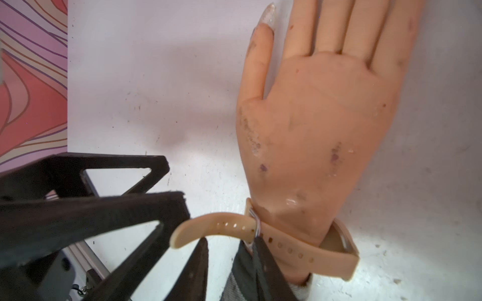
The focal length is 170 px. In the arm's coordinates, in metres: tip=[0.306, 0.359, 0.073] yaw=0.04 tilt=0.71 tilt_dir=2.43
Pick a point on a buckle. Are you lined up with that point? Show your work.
Buckle: pixel (254, 226)
Going straight down, the gripper lands at: (270, 213)
Error right in the picture ≈ 0.008 m (measured parallel to the ground, though from here the point appears left of the landing spot)
Error up in the picture ≈ 0.010 m (measured parallel to the ground, though from here the point appears below the landing spot)
Picture right, in the arm's axes = (cos(yaw), sin(yaw)) = (cos(0.04), sin(0.04)) = (0.999, 0.040)
Picture up, in the arm's axes = (-sin(yaw), cos(yaw)) = (-0.040, 0.999)
Move = error right × picture right + error up × picture up = 0.008 × (0.999, 0.040) + 0.010 × (-0.040, 0.999) = (0.008, 0.010) m
Goal = tip + move = (0.306, 0.359) + (0.008, 0.010) = (0.314, 0.369) m
Distance to move = √(0.008² + 0.010²) = 0.013 m
Lined up (within 0.02 m)? 0.013 < 0.02, so yes
